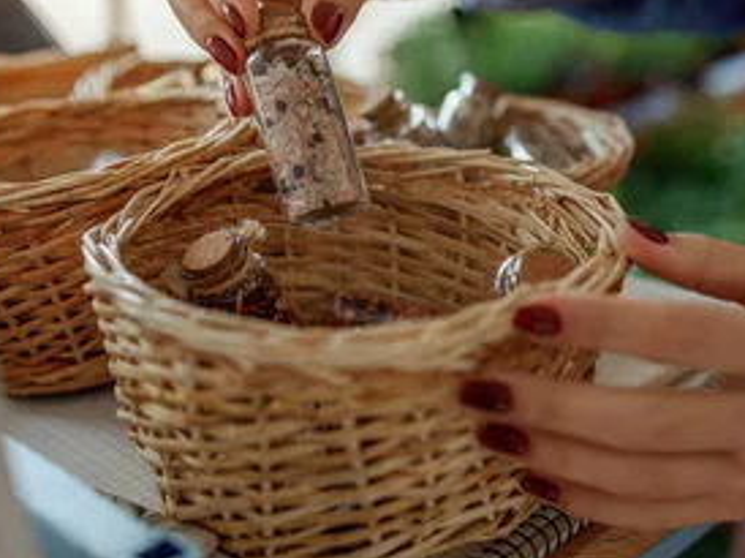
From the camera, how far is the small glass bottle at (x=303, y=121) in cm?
56.4 cm
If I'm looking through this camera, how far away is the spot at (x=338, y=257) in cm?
63.3 cm
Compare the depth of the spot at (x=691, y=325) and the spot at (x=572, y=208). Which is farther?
the spot at (x=572, y=208)
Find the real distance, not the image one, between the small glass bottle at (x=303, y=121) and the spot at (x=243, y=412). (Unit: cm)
12.2 cm
